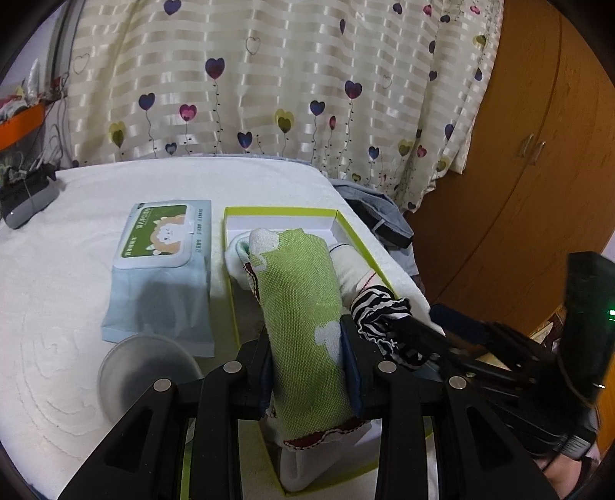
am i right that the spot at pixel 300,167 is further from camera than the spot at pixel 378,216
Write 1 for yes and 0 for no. 0
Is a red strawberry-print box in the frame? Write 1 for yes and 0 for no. 0
